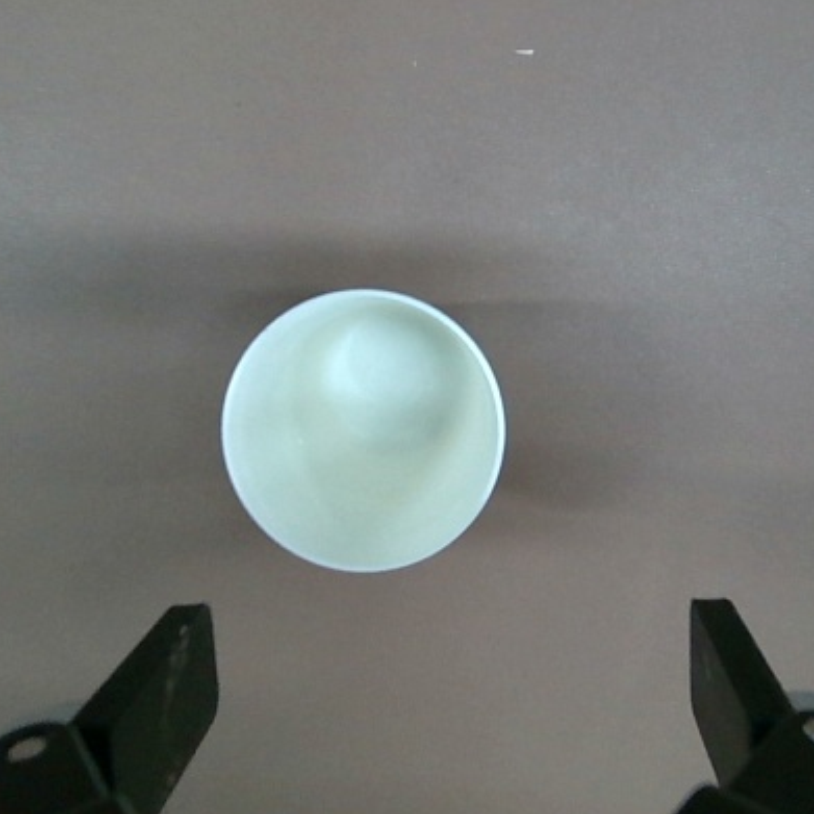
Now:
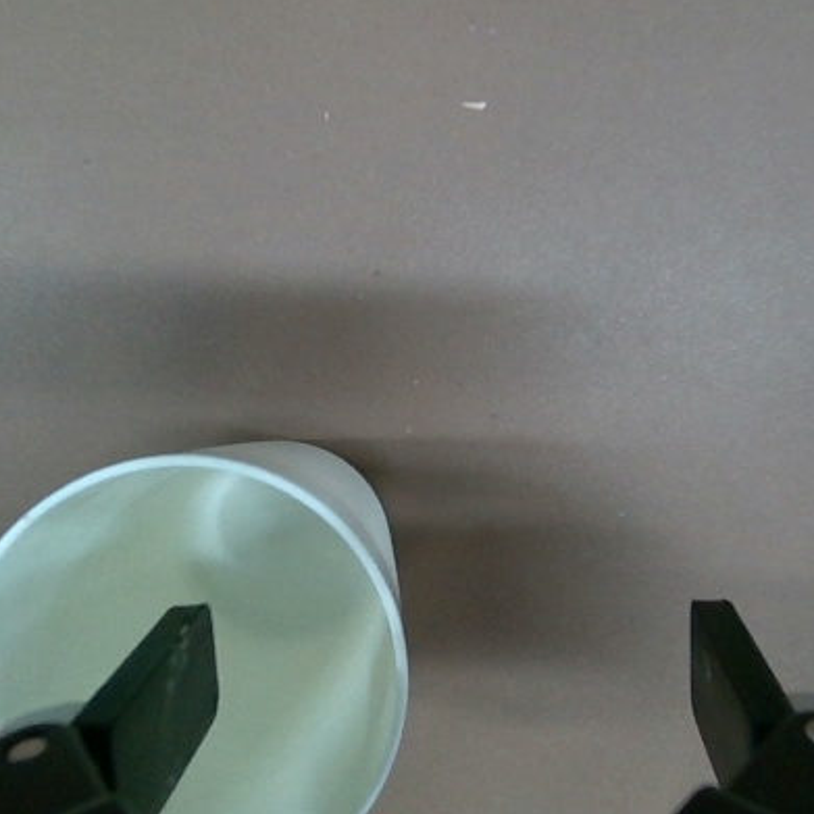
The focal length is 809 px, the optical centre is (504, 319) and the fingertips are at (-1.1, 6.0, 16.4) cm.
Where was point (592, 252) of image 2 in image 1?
[615, 160]
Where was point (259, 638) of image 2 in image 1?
[380, 450]
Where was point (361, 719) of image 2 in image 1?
[463, 485]
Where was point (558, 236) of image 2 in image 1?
[590, 149]
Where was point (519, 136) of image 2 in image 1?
[558, 74]
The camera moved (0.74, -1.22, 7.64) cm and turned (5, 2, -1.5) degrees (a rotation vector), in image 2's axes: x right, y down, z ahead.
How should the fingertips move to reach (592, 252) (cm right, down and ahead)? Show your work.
Same point in image 1: (615, 160)
Lens distortion: small
Corrected for the turn = (615, 160) rotated by (-5, -2, 1.5) degrees = (588, 235)
Disparity in y = 235 - 252 = -17 px
Pixels from centre = 235 - 319 = -84 px
Depth = (focal length · move down - pixels from centre · move ahead) / disparity = (809 · (-1.22) - (-84) · 7.64) / (-17) = (-986.98 - (-641.76)) / (-17) = -345.22 / (-17) = 20.3 cm
Right of the camera = (x - centre x) · depth / focal length = (592 - 504) · 20.3 / 809 = 2.2 cm
Down from the camera = (y - centre y) · depth / focal length = (252 - 319) · 20.3 / 809 = -1.7 cm
From the fingertips = (right, down, depth) - fingertips = (2.2, -1.7, 20.3) - (-1.1, 6.0, 16.4) = (3.3, -7.7, 3.9) cm
Between the fingers? no
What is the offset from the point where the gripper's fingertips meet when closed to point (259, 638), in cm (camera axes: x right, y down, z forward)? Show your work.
Same point in image 1: (380, 450)
Lens distortion: small
Corrected for the turn = (380, 450) rotated by (-5, -2, 1.5) degrees = (344, 521)
Disparity in y = 521 - 638 = -117 px
Pixels from centre = 521 - 319 = 202 px
Depth = (focal length · move down - pixels from centre · move ahead) / disparity = (809 · (-1.22) - 202 · 7.64) / (-117) = (-986.98 - 1543.28) / (-117) = -2530.26 / (-117) = 21.6 cm
Right of the camera = (x - centre x) · depth / focal length = (259 - 504) · 21.6 / 809 = -6.5 cm
Down from the camera = (y - centre y) · depth / focal length = (638 - 319) · 21.6 / 809 = 8.5 cm
From the fingertips = (right, down, depth) - fingertips = (-6.5, 8.5, 21.6) - (-1.1, 6.0, 16.4) = (-5.4, 2.5, 5.2) cm
Between the fingers? no
